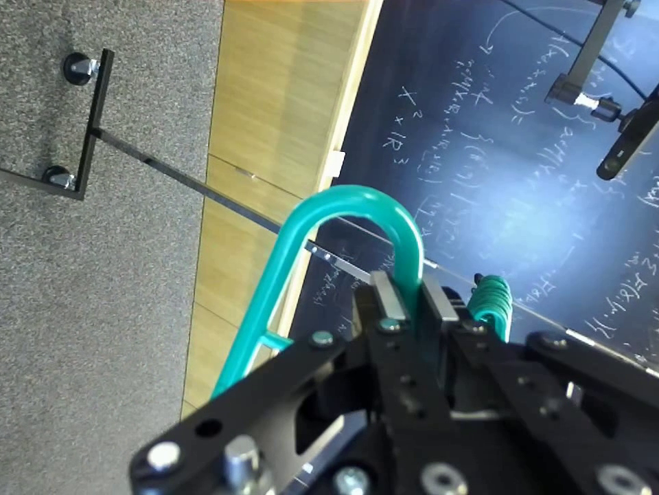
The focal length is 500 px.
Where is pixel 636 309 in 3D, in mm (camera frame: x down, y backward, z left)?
(260, -2151, -1295)

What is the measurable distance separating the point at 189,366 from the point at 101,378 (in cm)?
154.6

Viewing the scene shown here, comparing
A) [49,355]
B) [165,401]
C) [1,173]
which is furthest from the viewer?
[165,401]

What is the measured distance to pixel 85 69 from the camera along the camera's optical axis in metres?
1.62

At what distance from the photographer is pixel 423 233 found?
2.48 m

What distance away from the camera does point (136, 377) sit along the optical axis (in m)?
3.23

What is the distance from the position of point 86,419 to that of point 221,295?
3.871 ft

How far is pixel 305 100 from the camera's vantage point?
2.44 meters

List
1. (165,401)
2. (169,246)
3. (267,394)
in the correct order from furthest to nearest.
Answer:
(165,401) → (169,246) → (267,394)

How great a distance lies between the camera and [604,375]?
112 millimetres

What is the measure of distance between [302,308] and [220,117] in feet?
4.44

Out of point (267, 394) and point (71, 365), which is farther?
point (71, 365)

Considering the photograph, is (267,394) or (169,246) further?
(169,246)

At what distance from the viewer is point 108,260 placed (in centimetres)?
233.3

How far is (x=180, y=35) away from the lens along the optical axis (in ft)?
6.86

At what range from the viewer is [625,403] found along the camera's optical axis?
0.11m

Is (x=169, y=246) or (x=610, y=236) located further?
(x=169, y=246)

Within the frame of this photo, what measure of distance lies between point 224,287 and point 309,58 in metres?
1.81

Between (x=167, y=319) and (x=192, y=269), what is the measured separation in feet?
1.21

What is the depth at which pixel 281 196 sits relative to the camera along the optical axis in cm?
279.6

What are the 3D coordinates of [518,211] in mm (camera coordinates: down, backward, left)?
(-156, -2190, -817)

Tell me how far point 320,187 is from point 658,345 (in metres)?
1.70

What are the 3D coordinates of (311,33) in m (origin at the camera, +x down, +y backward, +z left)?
(-0.957, -2.252, 0.083)
